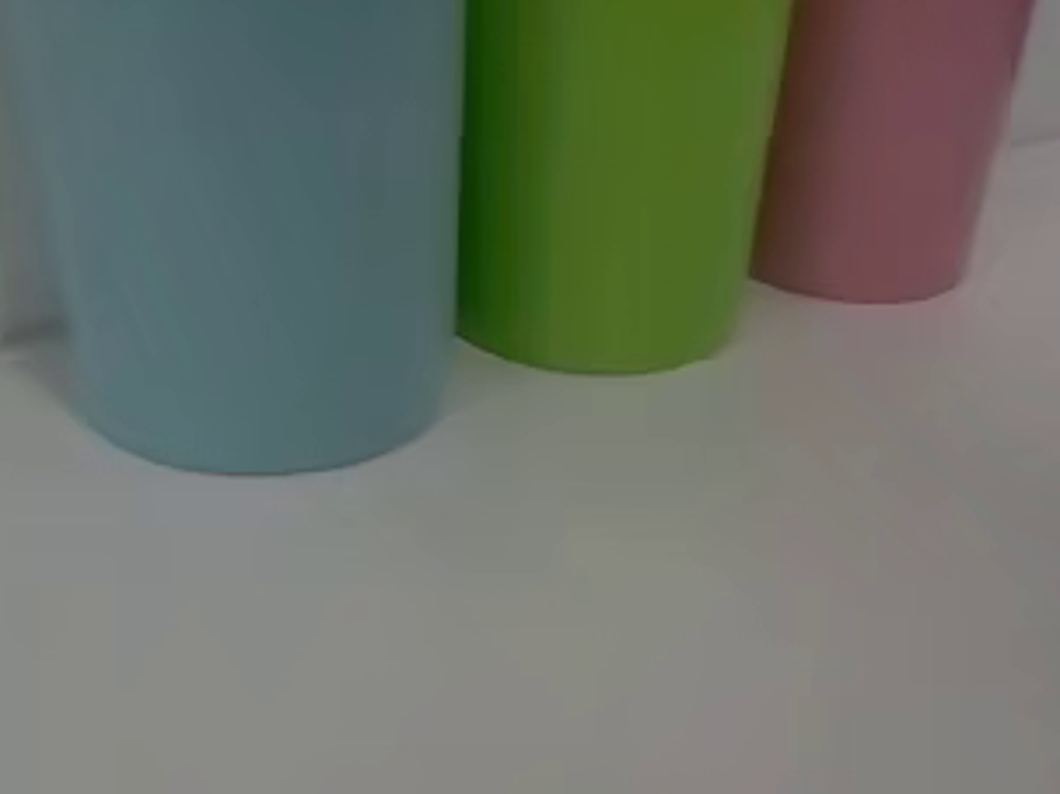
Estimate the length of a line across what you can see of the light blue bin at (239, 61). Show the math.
Physical size ≈ 14.7 cm
Edges: (22, 101), (458, 124)
Apparent size = √((458 - 22)² + (124 - 101)²) = 437 px
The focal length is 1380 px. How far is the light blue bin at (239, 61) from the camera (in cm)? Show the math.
Depth = focal length × physical size / apparent size = 1380 × 14.7 / 437 = 46.4 cm
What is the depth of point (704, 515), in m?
0.542
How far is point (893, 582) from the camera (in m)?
0.522
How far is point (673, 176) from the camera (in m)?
0.577
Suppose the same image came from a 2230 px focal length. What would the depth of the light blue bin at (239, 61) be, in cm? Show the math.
Depth = focal length × physical size / apparent size = 2230 × 14.7 / 437 = 75.0 cm
